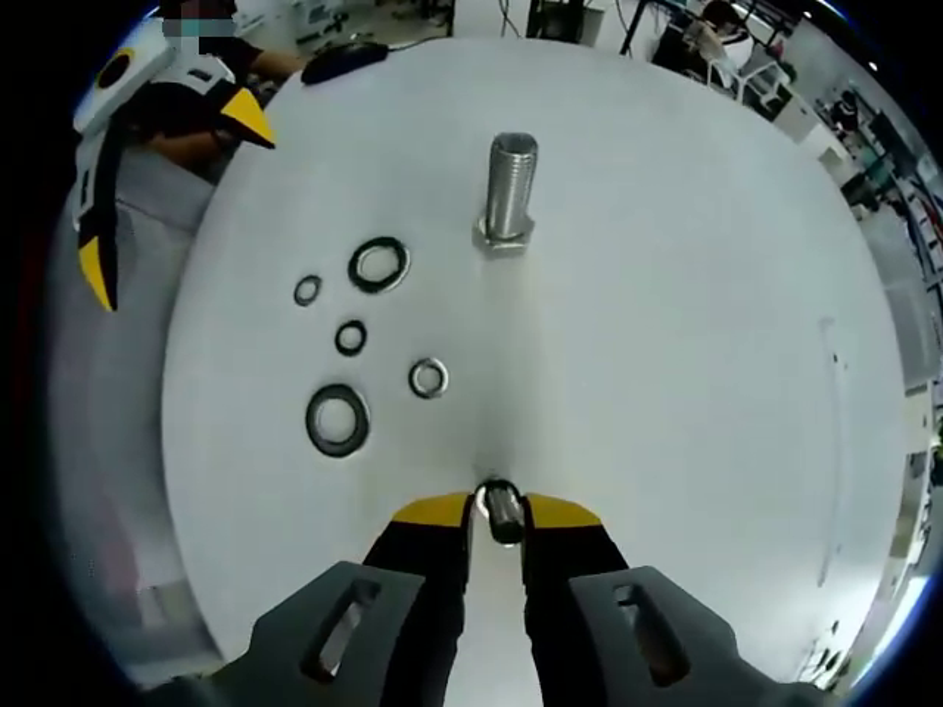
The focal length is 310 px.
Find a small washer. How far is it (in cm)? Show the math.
Location: (430, 364)
Endpoints: (408, 378), (448, 378)
Apparent size = 448 − 408 = 40 px
True size ≈ 1.9 cm
Distance = focal length × true size / apparent size = 310 × 1.9 / 40 = 14.7 cm
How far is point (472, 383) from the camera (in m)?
0.145
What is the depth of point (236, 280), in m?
0.156
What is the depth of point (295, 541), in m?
0.123
